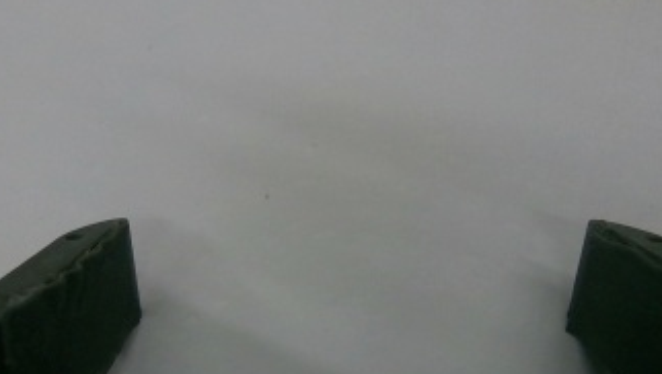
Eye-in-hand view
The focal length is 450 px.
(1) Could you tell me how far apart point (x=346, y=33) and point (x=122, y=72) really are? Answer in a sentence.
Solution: A string stretched from point (x=346, y=33) to point (x=122, y=72) would measure 73 millimetres.
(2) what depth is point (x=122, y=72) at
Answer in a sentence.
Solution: Point (x=122, y=72) has a depth from the camera of 139 millimetres.
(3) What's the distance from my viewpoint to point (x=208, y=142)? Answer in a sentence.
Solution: The range from the camera to point (x=208, y=142) is 131 millimetres.
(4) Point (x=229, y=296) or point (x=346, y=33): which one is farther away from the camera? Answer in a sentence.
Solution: Looking at point (x=229, y=296) and point (x=346, y=33), the one further back is point (x=346, y=33).
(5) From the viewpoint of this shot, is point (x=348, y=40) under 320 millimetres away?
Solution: Yes.
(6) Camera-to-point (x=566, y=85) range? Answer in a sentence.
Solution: From the look of it, point (x=566, y=85) is 143 millimetres from the camera.
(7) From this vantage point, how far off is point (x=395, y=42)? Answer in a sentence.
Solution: Looking through the camera, point (x=395, y=42) is about 147 millimetres away.
